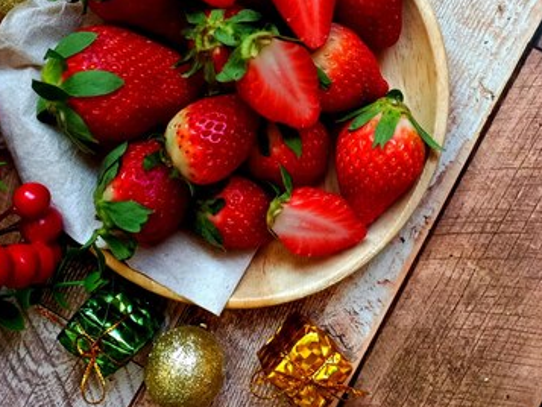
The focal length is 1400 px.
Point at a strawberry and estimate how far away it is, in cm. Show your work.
Pixel: (111, 85)
Opposite edges: (34, 88), (201, 82)
Size in pixels = sqrt((201 - 34)^2 + (88 - 82)^2) = 167 px
True size ≈ 4.8 cm
Depth = focal length * true size / size in pixels = 1400 * 4.8 / 167 = 40.2 cm
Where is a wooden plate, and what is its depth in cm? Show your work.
Pixel: (427, 108)
Opposite edges: (257, 306), (442, 44)
Size in pixels = sqrt((442 - 257)^2 + (306 - 44)^2) = 321 px
True size ≈ 9.6 cm
Depth = focal length * true size / size in pixels = 1400 * 9.6 / 321 = 41.9 cm
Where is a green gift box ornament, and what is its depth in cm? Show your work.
Pixel: (110, 334)
Opposite edges: (79, 388), (140, 292)
Size in pixels = sqrt((140 - 79)^2 + (388 - 292)^2) = 114 px
True size ≈ 3.4 cm
Depth = focal length * true size / size in pixels = 1400 * 3.4 / 114 = 41.8 cm
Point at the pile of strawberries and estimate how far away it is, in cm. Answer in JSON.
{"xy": [234, 76], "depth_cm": 39.0}
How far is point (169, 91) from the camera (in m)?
0.408
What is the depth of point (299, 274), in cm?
41.6
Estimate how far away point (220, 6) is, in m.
0.403
